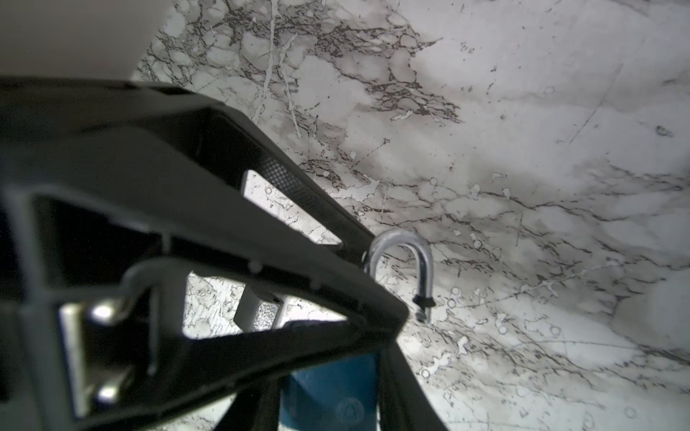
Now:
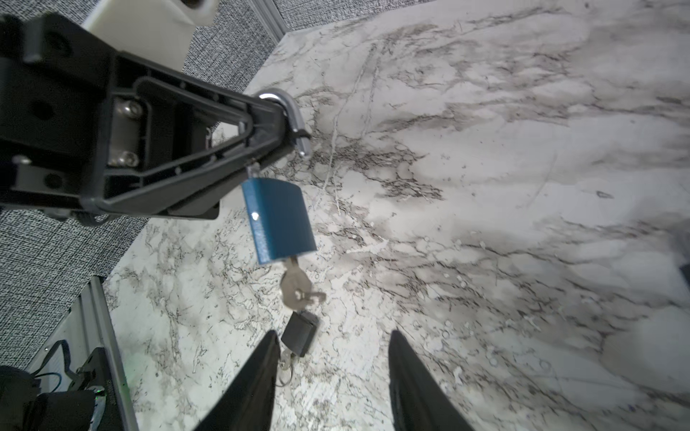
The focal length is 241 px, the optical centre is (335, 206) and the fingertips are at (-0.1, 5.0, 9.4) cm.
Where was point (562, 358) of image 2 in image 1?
[574, 323]
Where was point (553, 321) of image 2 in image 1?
[572, 286]
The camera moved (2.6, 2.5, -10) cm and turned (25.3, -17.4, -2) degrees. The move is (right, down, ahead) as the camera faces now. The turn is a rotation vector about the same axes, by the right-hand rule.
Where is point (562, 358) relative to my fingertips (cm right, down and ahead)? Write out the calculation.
In image 1: (574, 323)
Lens distortion: small
Corrected for the turn = (574, 323) rotated by (-25.3, 17.4, 2) degrees = (1117, 758)
Shift in x = 1117 - 562 = 555 px
Pixels from centre = 1117 - 335 = 782 px
Depth = (focal length * move right - pixels from centre * move ahead) / shift = (241 * 2.6 - 782 * (-10)) / 555 = (626.6 - (-7820)) / 555 = 8446.6 / 555 = 15.2 cm
Right of the camera ≈ 14.4 cm
Down from the camera ≈ 9.0 cm
Offset = (right, down, depth) - fingertips = (14.4, 9.0, 15.2) - (-0.1, 5.0, 9.4) = (14.5, 4.0, 5.8) cm
Between the fingers? no
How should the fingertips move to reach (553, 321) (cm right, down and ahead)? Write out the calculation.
In image 1: (572, 286)
Lens distortion: small
Corrected for the turn = (572, 286) rotated by (-25.3, 17.4, 2) degrees = (1001, 595)
Shift in x = 1001 - 553 = 448 px
Pixels from centre = 1001 - 335 = 666 px
Depth = (focal length * move right - pixels from centre * move ahead) / shift = (241 * 2.6 - 666 * (-10)) / 448 = (626.6 - (-6660)) / 448 = 7286.6 / 448 = 16.3 cm
Right of the camera ≈ 14.9 cm
Down from the camera ≈ 7.3 cm
Offset = (right, down, depth) - fingertips = (14.9, 7.3, 16.3) - (-0.1, 5.0, 9.4) = (15.0, 2.3, 6.9) cm
Between the fingers? no
